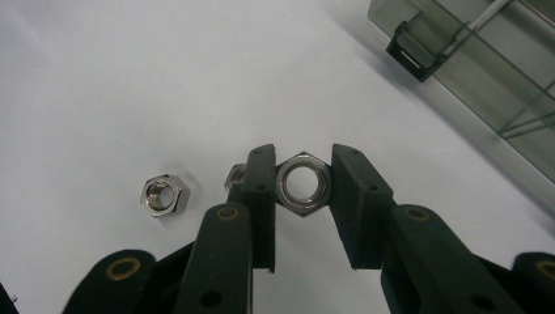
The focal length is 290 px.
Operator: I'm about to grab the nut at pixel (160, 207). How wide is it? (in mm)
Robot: 25 mm.
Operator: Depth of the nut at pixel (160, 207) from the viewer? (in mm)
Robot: 151 mm.
